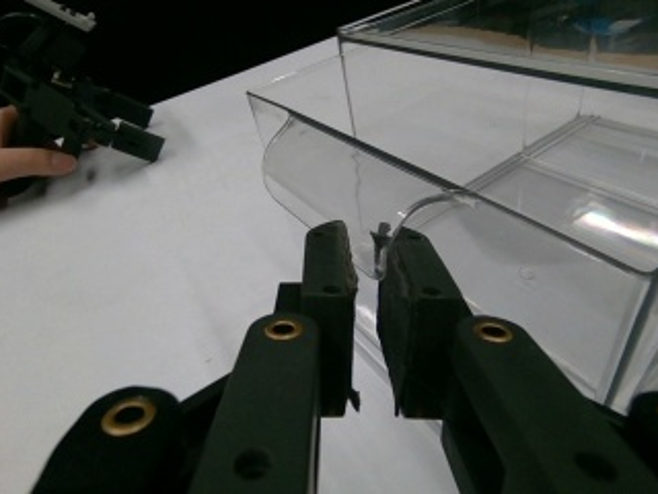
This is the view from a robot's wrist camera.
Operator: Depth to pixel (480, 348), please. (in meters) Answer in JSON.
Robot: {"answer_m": 0.068}
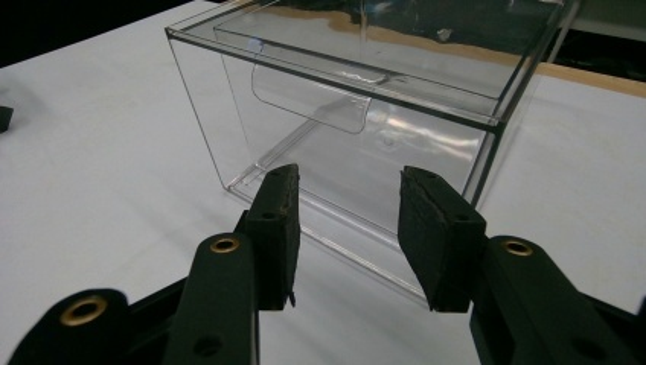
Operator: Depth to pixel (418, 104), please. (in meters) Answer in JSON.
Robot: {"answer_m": 0.102}
